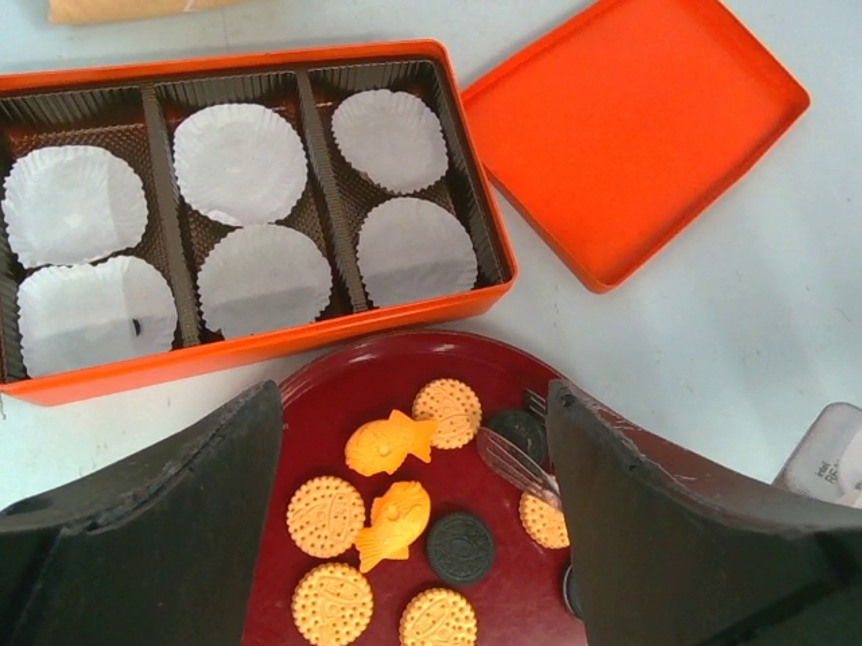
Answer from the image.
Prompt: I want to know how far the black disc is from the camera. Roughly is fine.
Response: 37 cm

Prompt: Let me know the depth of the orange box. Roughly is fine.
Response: 35 cm

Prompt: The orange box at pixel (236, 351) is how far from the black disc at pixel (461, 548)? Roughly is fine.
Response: 19 cm

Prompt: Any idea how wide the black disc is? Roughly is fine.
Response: 5 cm

